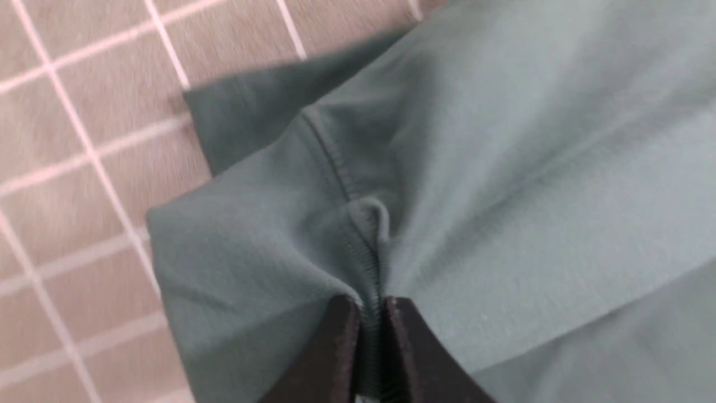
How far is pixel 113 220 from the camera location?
0.212 metres

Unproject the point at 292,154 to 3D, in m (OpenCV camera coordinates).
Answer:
(-0.018, -0.014, 0.132)

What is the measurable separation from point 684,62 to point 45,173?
22.7 cm

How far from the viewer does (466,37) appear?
123 millimetres

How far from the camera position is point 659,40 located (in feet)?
0.415

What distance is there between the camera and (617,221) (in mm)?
131

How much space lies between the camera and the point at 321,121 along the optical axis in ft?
0.424

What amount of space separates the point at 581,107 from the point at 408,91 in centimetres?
4.4

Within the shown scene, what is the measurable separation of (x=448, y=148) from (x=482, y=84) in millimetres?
17

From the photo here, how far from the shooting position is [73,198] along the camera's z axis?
21.0 centimetres

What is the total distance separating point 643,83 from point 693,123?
0.053 ft

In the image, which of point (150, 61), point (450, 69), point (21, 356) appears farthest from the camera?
point (21, 356)

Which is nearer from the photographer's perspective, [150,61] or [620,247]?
[620,247]

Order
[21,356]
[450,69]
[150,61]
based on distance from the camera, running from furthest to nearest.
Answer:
[21,356] → [150,61] → [450,69]

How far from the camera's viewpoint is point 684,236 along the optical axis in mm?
134

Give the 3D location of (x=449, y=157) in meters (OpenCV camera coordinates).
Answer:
(0.022, -0.012, 0.122)

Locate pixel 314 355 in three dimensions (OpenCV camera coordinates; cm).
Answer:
(-0.8, 2.6, 8.8)

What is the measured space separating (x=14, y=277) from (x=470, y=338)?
196 millimetres

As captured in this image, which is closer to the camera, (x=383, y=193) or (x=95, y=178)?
(x=383, y=193)

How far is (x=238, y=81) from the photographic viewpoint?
7.90 inches

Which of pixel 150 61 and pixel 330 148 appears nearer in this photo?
pixel 330 148

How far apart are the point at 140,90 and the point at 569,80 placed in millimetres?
160

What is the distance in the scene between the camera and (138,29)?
0.198 metres
